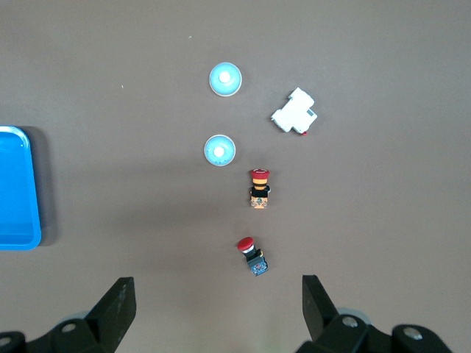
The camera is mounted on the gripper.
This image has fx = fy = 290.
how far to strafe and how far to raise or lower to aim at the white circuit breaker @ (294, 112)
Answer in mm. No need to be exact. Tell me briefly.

Correction is 123 millimetres to the right and 139 millimetres up.

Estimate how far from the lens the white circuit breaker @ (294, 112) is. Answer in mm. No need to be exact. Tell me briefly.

That's 539 millimetres.

